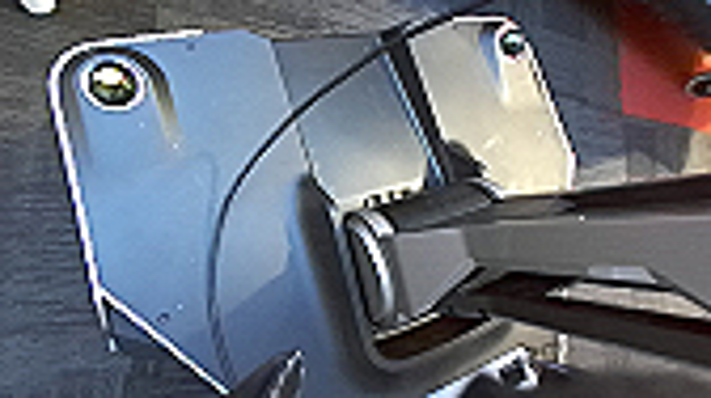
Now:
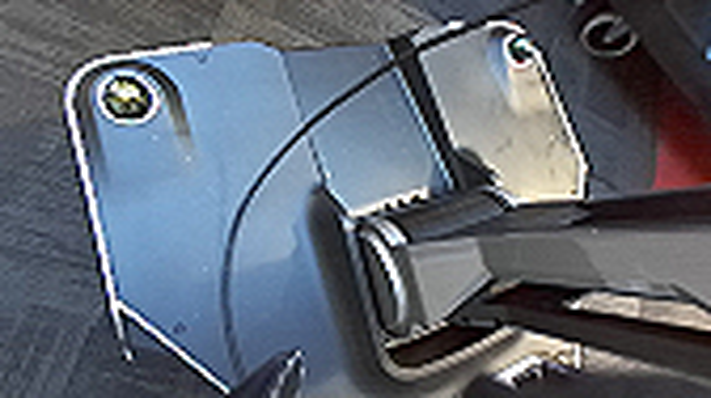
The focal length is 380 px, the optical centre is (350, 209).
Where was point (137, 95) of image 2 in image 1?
moved
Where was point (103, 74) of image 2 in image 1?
moved
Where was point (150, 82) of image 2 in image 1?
moved
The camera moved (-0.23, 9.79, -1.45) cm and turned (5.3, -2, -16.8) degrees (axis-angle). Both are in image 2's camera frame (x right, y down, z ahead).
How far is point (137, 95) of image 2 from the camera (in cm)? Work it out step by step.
Same point in image 1: it moved, so can't triangulate
Depth by eye ≈ 37.2 cm
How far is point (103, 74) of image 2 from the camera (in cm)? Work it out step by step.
Same point in image 1: it moved, so can't triangulate
Depth by eye ≈ 36.1 cm
